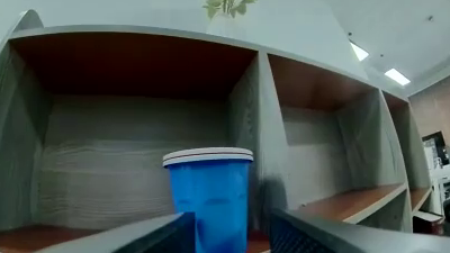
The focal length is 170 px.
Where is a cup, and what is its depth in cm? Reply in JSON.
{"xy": [208, 206], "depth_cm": 10.9}
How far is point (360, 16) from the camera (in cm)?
161.1
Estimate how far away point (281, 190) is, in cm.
14.4
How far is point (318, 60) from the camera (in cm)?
47.1
